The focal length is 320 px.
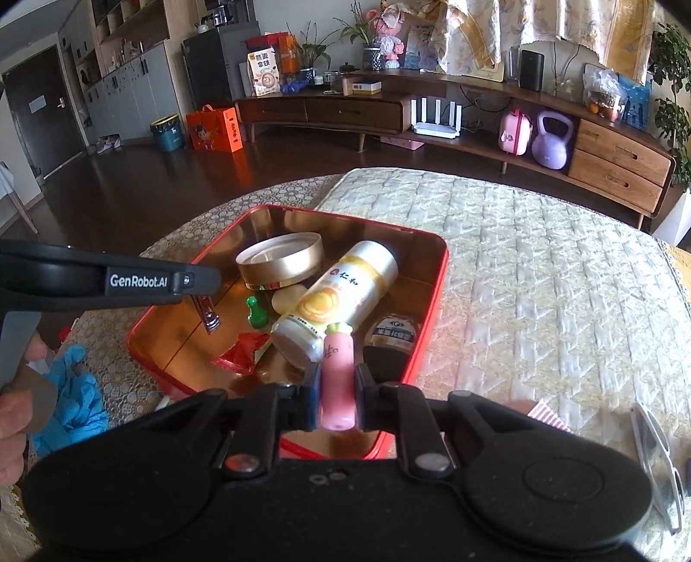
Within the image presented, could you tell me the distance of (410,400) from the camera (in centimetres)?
8.5

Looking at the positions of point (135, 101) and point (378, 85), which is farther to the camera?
point (135, 101)

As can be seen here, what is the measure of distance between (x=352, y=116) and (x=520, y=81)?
89.9cm

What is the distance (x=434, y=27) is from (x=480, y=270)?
1558 mm

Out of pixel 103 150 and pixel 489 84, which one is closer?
pixel 489 84

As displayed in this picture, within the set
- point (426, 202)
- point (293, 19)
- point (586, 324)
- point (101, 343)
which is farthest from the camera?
point (293, 19)

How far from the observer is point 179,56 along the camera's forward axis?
5.816 feet

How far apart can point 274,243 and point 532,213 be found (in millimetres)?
319

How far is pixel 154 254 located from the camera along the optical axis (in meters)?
0.366

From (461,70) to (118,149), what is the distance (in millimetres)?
3675

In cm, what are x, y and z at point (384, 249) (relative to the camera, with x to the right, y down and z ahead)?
(3.5, -3.5, 24.2)

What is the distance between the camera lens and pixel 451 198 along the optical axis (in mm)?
365

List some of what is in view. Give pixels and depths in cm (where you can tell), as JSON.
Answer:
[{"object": "small dark packet", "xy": [395, 333], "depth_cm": 21.8}, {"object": "small pink bottle", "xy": [338, 381], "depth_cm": 12.0}, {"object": "round gold tin", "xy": [281, 266], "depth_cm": 23.9}, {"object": "red tin box", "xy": [436, 277]}, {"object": "quilted mat", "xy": [540, 268], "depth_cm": 28.3}, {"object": "red wrapper", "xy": [242, 352], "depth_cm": 21.2}]

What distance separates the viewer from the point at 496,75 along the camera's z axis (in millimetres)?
1152

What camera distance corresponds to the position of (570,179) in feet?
3.575

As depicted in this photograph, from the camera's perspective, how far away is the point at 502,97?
4.221 ft

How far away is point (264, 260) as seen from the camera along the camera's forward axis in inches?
10.10

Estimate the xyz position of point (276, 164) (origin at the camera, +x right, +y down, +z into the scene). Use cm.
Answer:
(-34.8, -72.6, 167.0)
